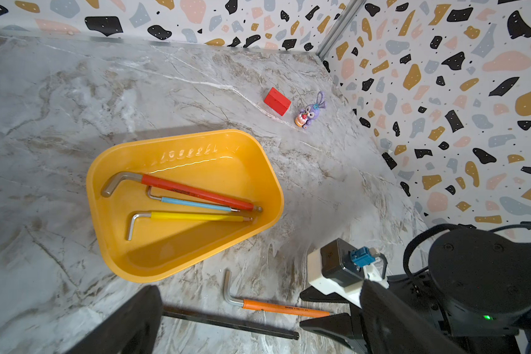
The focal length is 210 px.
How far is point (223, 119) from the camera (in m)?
0.430
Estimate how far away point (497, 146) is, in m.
0.512
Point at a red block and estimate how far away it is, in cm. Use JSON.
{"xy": [276, 101], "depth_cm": 49.1}
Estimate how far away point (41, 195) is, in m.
0.257
